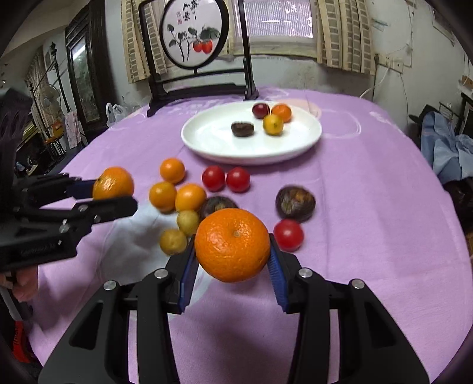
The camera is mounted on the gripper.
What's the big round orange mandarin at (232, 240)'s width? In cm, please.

about 4.3 centimeters

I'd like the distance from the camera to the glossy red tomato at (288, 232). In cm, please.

about 15.6 centimeters

